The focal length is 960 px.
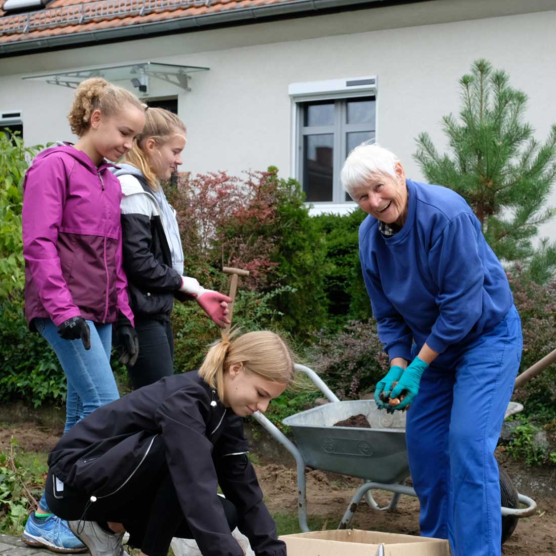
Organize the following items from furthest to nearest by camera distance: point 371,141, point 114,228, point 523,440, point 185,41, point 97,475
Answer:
1. point 185,41
2. point 371,141
3. point 523,440
4. point 114,228
5. point 97,475

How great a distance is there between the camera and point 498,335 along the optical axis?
155 inches

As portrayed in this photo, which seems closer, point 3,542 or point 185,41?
point 3,542

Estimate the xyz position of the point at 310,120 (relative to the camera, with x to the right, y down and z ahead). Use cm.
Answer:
(43, -207, 1274)

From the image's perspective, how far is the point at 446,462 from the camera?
161 inches

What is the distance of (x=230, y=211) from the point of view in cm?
839

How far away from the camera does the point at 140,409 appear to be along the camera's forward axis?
3504 millimetres

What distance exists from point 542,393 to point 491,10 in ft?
20.3

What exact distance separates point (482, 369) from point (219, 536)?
1312 mm

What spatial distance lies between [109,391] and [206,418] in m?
0.73

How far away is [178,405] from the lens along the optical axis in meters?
3.36

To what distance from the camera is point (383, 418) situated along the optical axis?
480 cm

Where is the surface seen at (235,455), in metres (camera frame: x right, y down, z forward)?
(-0.16, 0.66, 3.55)

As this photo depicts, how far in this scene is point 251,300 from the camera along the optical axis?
24.5ft

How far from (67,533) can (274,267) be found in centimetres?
420

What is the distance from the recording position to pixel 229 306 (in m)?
4.14

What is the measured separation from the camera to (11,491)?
4994 mm

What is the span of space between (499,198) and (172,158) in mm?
2960

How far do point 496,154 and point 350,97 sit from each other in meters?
6.14

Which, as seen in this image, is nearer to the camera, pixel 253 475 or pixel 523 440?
pixel 253 475

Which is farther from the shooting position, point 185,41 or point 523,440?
point 185,41

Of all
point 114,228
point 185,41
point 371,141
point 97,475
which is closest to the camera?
point 97,475

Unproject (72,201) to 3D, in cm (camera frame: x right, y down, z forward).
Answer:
(-83, -31, 392)
